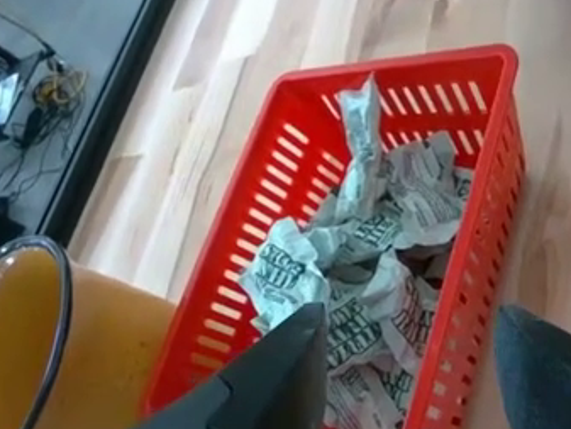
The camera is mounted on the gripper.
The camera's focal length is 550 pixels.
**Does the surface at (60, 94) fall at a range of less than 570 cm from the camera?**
Yes

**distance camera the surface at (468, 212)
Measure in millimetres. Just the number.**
154

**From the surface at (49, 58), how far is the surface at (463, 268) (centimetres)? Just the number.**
333.0

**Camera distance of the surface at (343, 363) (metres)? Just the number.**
0.174

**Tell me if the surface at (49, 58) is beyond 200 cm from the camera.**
Yes

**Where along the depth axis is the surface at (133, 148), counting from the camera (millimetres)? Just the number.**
428

